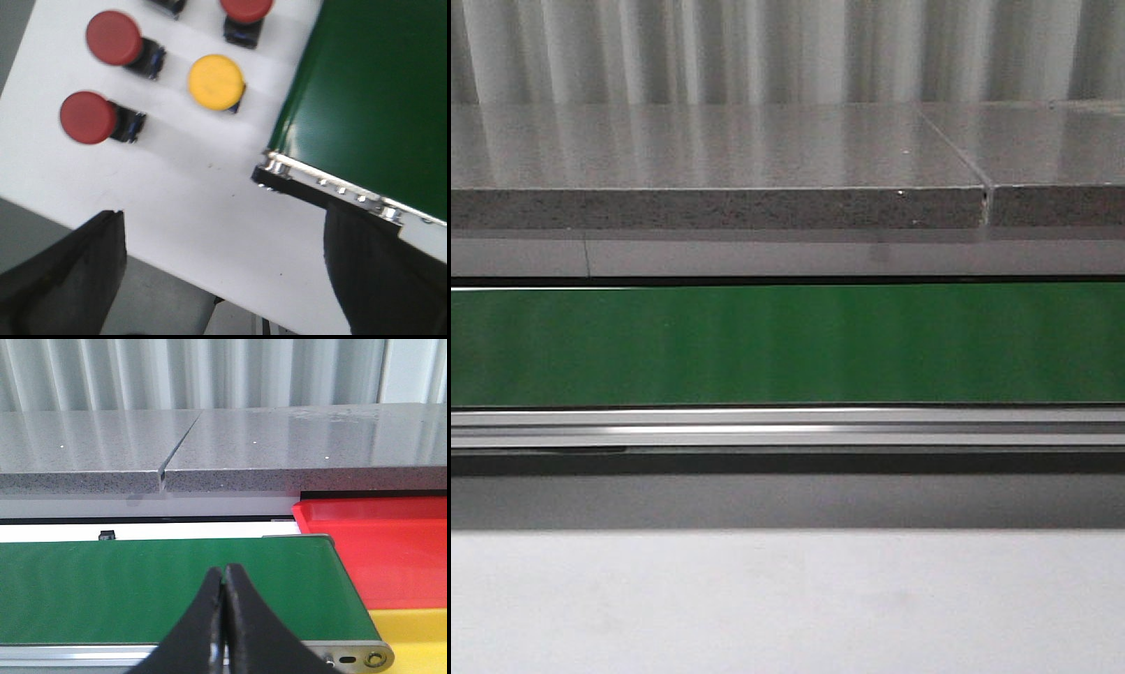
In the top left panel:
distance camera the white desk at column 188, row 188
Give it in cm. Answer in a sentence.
The white desk at column 188, row 188 is at a depth of 31.1 cm.
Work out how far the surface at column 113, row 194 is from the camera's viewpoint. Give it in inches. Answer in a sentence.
The estimated depth of the surface at column 113, row 194 from the camera is 12.4 in.
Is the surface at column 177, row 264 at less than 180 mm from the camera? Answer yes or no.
No
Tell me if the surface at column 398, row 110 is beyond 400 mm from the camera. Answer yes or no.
No
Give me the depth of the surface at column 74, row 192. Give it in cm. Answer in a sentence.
In this image, the depth of the surface at column 74, row 192 is roughly 31.7 cm.
